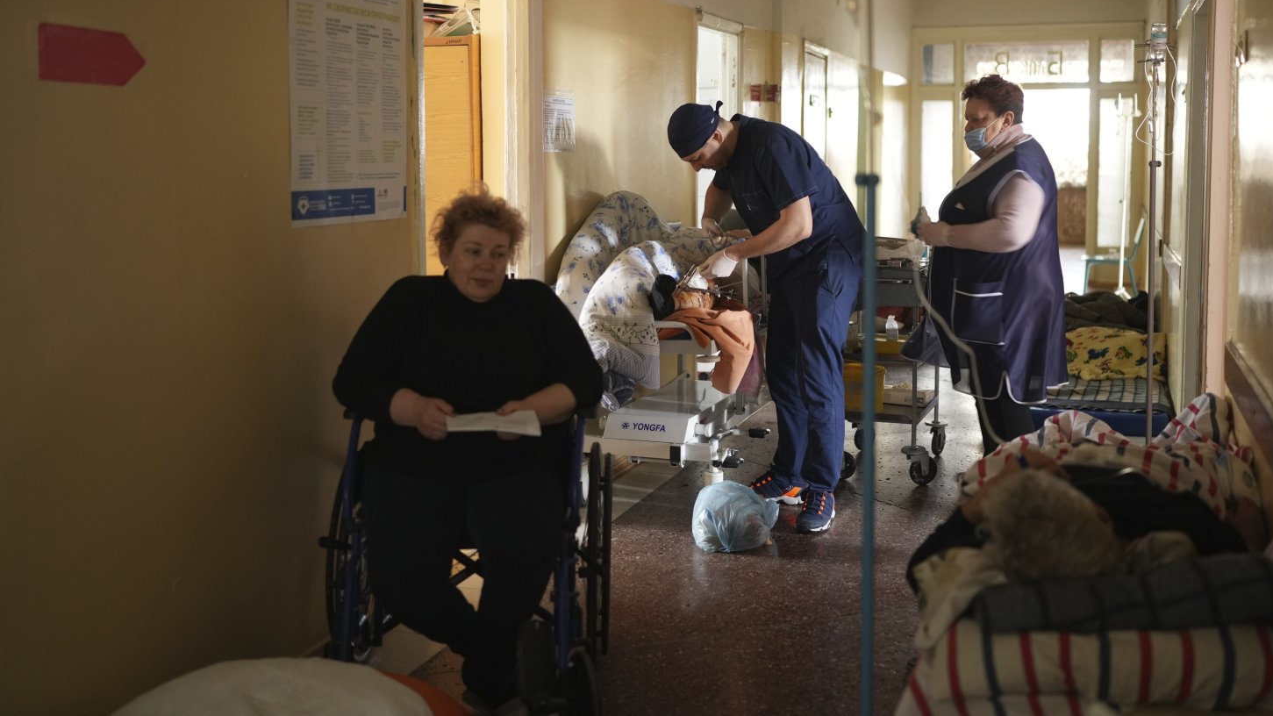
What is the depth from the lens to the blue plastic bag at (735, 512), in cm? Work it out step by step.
Opposite edges: (692, 516), (777, 516)
Actual span across the view ≈ 26.5 cm
Apparent span = 777 − 692 = 85 px
Focal length ≈ 1210 px
Distance = focal length × actual span / apparent span = 1210 × 26.5 / 85 = 377.2 cm
